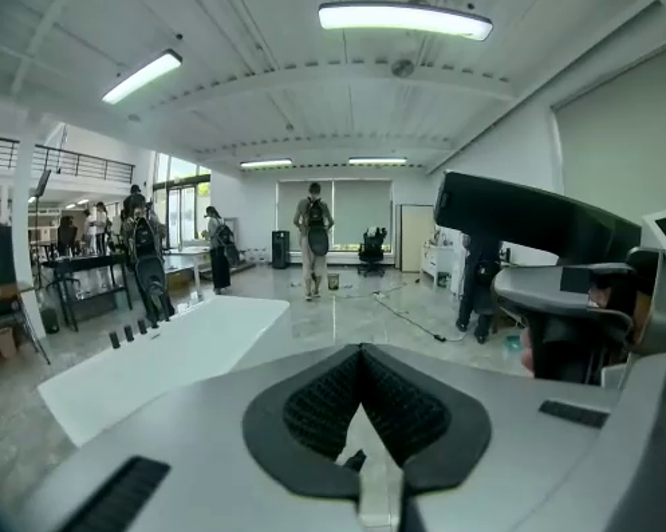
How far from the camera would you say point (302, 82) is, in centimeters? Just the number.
156.2
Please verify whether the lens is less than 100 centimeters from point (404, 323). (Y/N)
N.
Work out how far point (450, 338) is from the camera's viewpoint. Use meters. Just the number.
1.879
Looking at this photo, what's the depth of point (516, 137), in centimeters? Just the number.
162.6
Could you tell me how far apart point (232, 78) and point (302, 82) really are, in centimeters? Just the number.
82.4
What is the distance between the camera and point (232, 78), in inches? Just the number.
62.3
